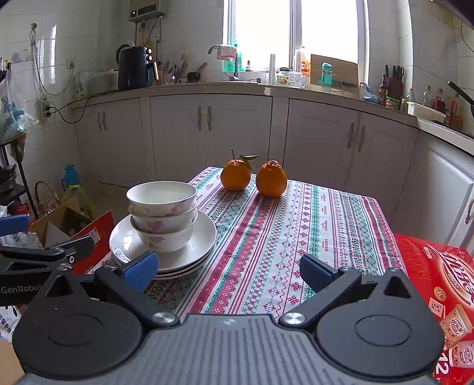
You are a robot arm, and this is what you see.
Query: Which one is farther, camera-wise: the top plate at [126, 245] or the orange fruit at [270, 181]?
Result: The orange fruit.
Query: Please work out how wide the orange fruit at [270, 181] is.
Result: Something like 8.0 cm.
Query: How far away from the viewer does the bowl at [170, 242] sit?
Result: About 30.9 cm from the camera.
